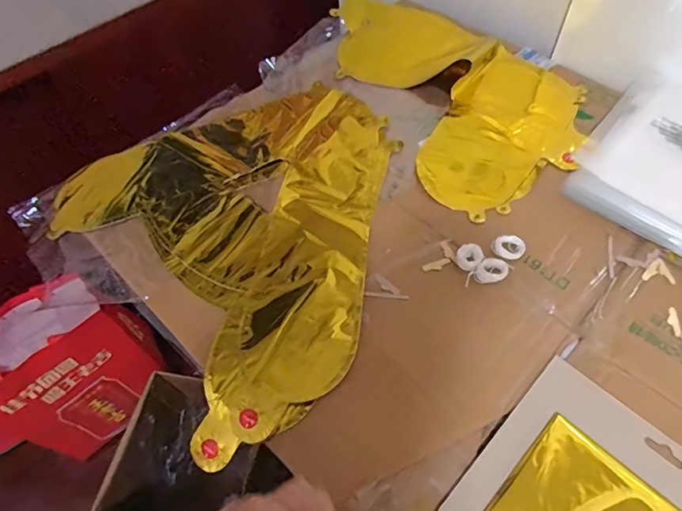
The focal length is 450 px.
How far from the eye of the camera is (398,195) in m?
0.48

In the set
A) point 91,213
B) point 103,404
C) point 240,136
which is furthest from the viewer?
point 103,404

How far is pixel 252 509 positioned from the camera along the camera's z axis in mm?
270

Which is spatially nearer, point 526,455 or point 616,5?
point 526,455

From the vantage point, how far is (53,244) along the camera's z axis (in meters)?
0.50

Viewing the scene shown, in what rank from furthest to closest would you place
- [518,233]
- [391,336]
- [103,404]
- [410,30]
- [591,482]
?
[103,404]
[410,30]
[518,233]
[391,336]
[591,482]

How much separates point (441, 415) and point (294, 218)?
233 millimetres

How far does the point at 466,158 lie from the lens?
504 mm

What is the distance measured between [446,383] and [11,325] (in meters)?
0.89

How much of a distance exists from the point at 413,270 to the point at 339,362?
11.4cm

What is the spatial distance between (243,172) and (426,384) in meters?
0.31

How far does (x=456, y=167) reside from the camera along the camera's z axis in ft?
1.64

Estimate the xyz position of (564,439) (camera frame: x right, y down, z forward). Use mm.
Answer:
(168, 138, 341)

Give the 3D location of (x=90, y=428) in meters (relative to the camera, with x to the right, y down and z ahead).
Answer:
(-0.560, 0.387, 1.016)

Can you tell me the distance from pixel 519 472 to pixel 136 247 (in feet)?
1.33

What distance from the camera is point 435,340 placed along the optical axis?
0.40 metres

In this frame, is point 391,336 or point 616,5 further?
point 616,5

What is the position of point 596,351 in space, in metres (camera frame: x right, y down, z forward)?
(0.217, 0.081, 0.385)

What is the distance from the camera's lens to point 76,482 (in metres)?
1.16

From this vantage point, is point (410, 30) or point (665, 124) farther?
point (410, 30)

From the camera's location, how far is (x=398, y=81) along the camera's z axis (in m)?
0.61

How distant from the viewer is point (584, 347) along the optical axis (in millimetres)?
387

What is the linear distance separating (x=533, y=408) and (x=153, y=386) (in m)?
0.72
